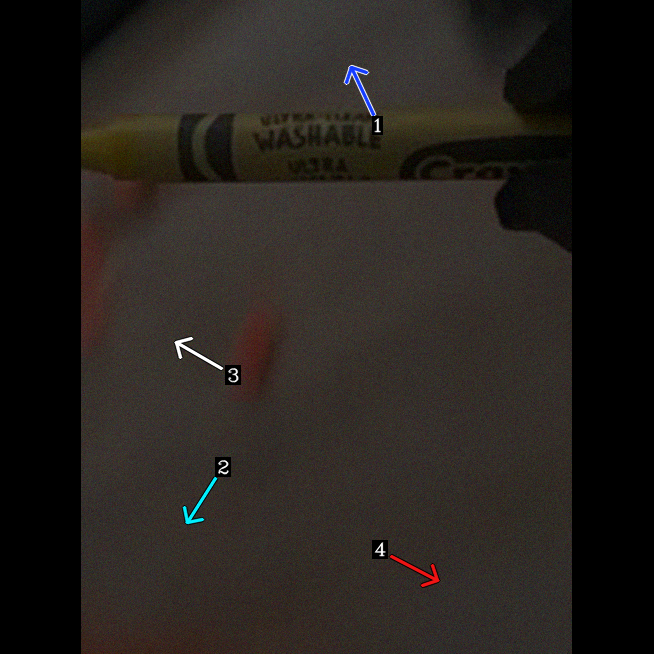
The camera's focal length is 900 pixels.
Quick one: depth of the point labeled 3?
About 34.8 cm.
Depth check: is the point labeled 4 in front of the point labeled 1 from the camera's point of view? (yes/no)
Yes.
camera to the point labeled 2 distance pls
About 33.0 cm.
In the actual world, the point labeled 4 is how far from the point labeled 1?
About 17.3 cm.
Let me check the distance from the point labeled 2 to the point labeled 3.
About 6.5 cm.
